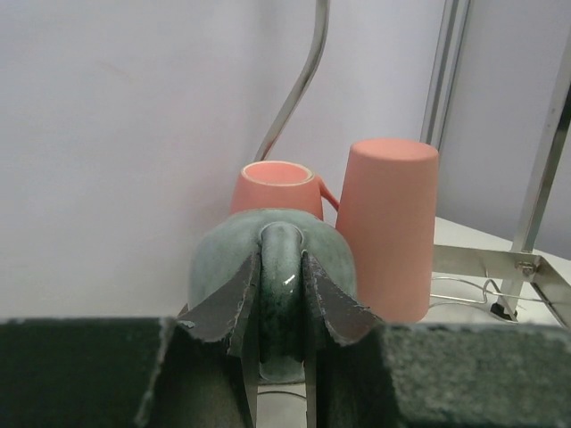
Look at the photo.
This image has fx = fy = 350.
(1) Report the point-to-point distance between the point at (25,220) and the point at (14,113). Measure in inches. Number only.
Solution: 2.9
(2) Estimate how far from the lens the point at (25,220) is. Measure in inches. Number only.
Solution: 9.7
(3) How far from the camera would you say the point at (14,113) is in inches? Number only.
Solution: 8.8
(4) How much distance separates the camera from the point at (16,56) in inches? Number only.
Solution: 8.5
(5) How far into the scene is the point at (171,247), counting from the camera in inches? Number only.
Solution: 13.2
